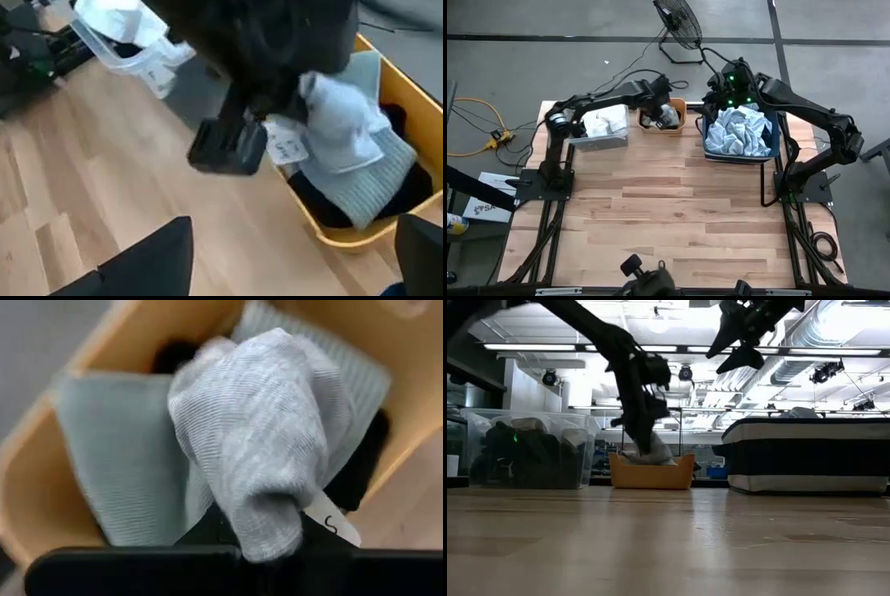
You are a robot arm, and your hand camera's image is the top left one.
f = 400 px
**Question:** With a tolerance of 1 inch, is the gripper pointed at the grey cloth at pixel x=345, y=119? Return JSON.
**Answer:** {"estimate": false}

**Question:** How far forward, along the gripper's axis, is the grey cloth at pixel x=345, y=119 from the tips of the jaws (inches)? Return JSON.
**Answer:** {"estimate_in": 8.8}

